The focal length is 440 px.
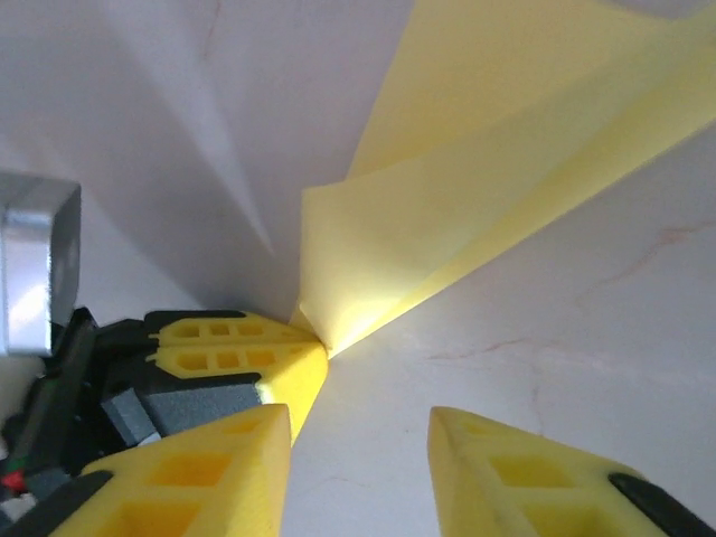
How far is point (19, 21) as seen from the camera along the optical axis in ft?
0.724

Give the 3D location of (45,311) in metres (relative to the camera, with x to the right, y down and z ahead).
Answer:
(-0.085, 0.012, 0.119)

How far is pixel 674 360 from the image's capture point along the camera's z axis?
0.394 ft

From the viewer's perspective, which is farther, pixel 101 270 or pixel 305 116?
pixel 101 270

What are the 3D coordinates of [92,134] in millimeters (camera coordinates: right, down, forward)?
(-133, -68, 220)

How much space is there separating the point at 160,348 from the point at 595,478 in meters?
0.141

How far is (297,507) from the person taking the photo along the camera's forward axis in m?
0.228

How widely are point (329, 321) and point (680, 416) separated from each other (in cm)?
11.7

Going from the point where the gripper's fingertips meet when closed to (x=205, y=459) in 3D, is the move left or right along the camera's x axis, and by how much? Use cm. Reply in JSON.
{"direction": "left", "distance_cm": 2.6}

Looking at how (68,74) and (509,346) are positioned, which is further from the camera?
(68,74)

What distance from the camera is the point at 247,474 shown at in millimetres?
65

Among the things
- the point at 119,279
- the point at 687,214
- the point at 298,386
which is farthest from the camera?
the point at 119,279

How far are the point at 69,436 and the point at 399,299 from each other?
0.108 metres

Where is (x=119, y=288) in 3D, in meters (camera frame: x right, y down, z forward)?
(-0.136, 0.011, 0.252)

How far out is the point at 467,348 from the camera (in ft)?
0.496

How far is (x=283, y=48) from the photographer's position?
151mm

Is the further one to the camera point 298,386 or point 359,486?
point 359,486

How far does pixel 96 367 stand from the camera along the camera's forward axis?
14.9 centimetres

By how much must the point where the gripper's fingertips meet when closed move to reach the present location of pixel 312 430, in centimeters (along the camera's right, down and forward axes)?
(-2.1, 4.2, 11.0)

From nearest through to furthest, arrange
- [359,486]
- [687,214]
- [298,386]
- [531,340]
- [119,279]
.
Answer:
1. [687,214]
2. [531,340]
3. [298,386]
4. [359,486]
5. [119,279]

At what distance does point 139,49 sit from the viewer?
0.608 ft

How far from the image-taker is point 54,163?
24.6 centimetres

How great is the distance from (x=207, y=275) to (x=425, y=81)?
0.439 feet

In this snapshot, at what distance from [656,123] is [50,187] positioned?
162 millimetres

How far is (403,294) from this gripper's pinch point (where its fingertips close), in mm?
69

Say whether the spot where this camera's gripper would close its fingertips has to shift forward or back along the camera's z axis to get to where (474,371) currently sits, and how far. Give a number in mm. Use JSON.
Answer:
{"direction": "forward", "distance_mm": 58}

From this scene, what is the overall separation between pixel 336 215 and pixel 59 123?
0.576 feet
